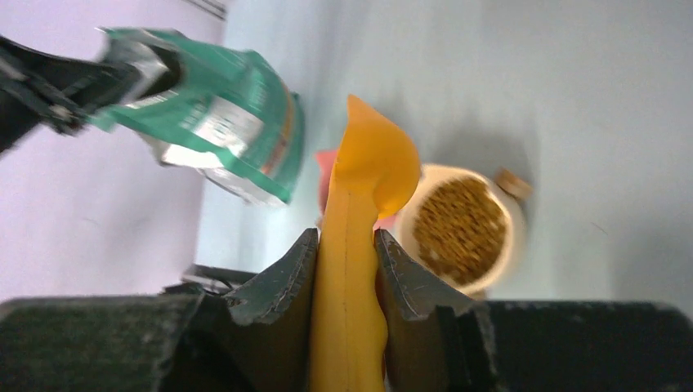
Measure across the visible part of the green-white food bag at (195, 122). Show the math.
Real size ~ 13.9 cm
Edge pixels: (184, 165), (215, 46)
Size in pixels = sqrt((215 - 184)**2 + (165 - 46)**2) = 123 px
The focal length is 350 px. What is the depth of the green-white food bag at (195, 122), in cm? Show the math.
Distance = focal length * real size / size in pixels = 350 * 13.9 / 123 = 39.6 cm
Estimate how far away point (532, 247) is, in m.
0.347
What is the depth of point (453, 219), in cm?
37.4
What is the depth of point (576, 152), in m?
0.332
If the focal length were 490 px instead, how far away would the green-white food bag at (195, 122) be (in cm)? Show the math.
Distance = focal length * real size / size in pixels = 490 * 13.9 / 123 = 55.4 cm
